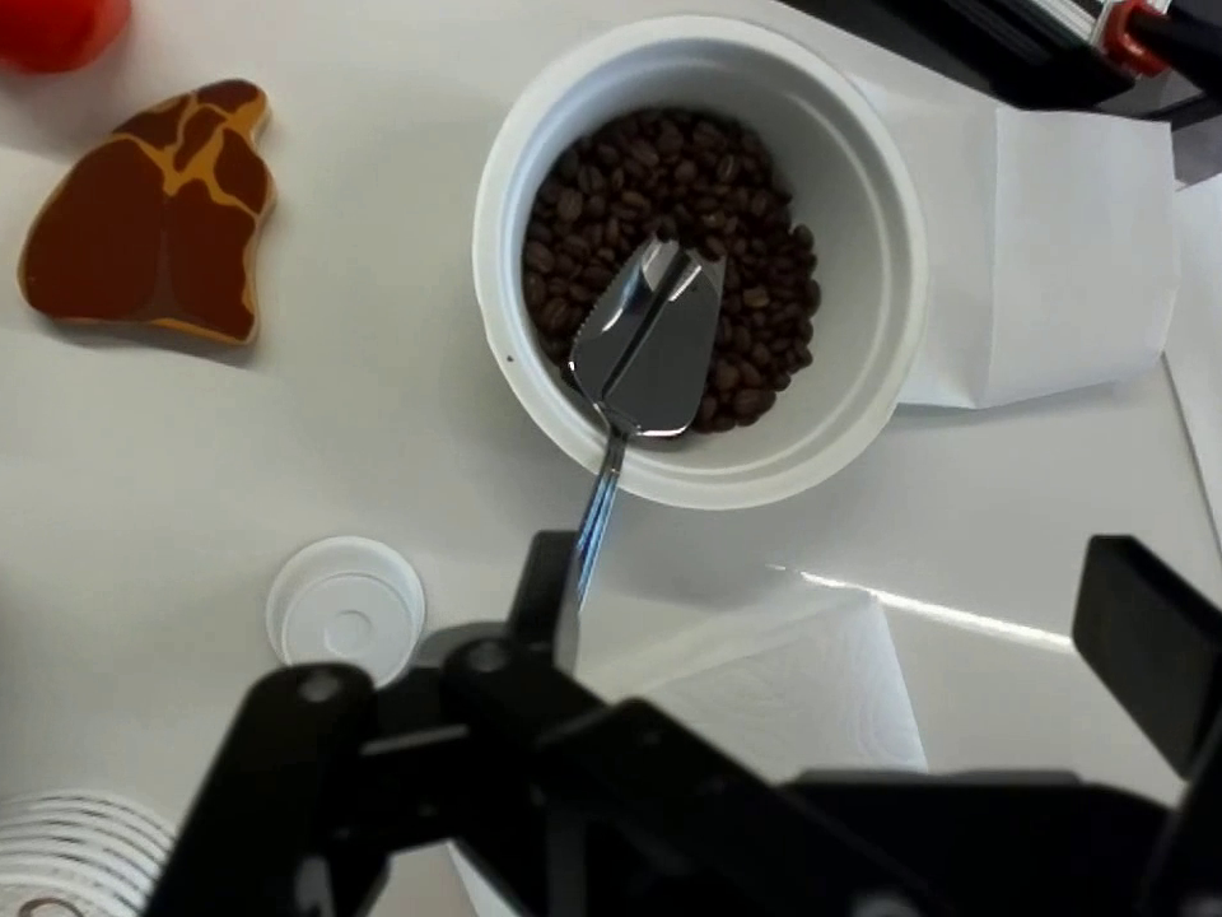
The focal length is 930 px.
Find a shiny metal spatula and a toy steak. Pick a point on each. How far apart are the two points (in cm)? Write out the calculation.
Shiny metal spatula: at (661, 355), depth ≈ 31.1 cm
Toy steak: at (158, 218), depth ≈ 28.1 cm
Offset in the image plane ≈ 15.6 cm
Depth offset = 31.1 - 28.1 = 3.0 cm
Total distance = sqrt(offset in the image plane^2 + depth offset^2) = sqrt(15.6^2 + 3.0^2) = 15.9 cm
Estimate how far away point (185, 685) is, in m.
0.301
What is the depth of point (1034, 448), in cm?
39.8
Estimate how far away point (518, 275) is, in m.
0.298
